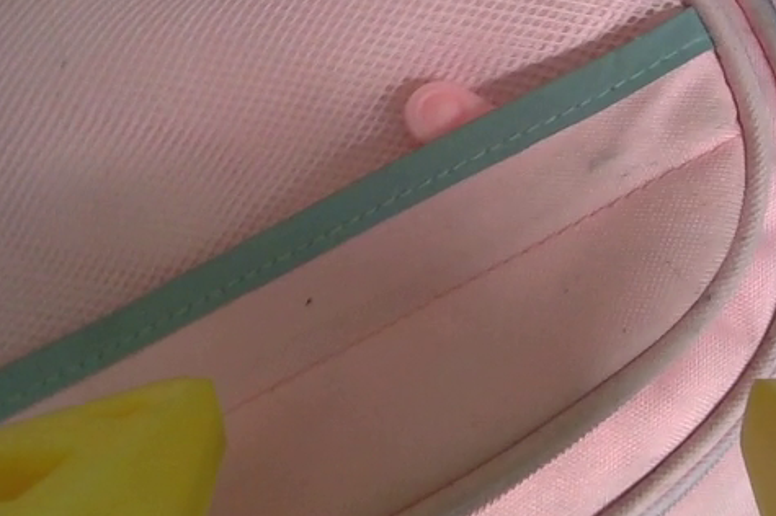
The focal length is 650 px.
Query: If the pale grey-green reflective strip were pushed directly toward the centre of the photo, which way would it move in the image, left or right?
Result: left
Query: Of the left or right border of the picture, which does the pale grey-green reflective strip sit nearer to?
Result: right
